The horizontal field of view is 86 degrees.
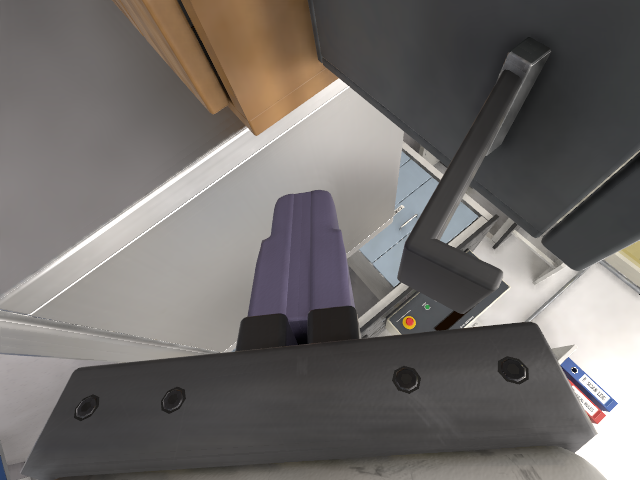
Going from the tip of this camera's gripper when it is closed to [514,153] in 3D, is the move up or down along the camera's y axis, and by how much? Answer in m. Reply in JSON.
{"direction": "up", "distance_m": 0.037}

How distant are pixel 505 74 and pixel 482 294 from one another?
0.265ft

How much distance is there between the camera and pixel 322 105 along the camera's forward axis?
0.383 meters

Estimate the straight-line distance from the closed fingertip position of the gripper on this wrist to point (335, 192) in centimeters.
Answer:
42.8

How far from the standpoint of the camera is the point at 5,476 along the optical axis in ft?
5.915

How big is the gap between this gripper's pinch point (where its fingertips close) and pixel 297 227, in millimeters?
27

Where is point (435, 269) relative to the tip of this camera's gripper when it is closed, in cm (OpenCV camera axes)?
(3.9, 1.3, -2.6)

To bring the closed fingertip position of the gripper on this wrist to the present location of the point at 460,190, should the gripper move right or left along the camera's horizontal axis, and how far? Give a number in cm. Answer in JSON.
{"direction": "right", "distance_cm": 4.8}

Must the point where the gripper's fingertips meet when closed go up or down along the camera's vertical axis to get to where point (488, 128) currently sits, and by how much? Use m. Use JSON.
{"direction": "up", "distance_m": 0.034}

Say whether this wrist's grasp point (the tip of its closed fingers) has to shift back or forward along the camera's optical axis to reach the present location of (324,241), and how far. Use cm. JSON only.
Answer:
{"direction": "back", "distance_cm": 3.4}

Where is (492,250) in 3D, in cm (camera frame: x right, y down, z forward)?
(127.3, 7.7, 251.2)

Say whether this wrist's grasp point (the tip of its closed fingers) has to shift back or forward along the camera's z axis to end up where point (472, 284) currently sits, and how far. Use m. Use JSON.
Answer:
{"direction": "back", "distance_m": 0.032}

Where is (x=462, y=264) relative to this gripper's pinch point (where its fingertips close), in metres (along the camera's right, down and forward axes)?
(0.044, 0.011, -0.032)

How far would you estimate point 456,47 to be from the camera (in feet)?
0.487

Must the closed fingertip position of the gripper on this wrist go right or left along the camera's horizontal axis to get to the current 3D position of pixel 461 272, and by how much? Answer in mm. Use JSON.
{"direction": "right", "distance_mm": 44}

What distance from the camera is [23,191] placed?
1.134ft

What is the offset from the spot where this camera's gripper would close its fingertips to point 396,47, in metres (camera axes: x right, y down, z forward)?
(0.043, -0.098, 0.049)

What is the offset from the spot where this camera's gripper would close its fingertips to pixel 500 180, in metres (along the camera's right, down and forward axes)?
(0.098, -0.028, 0.048)
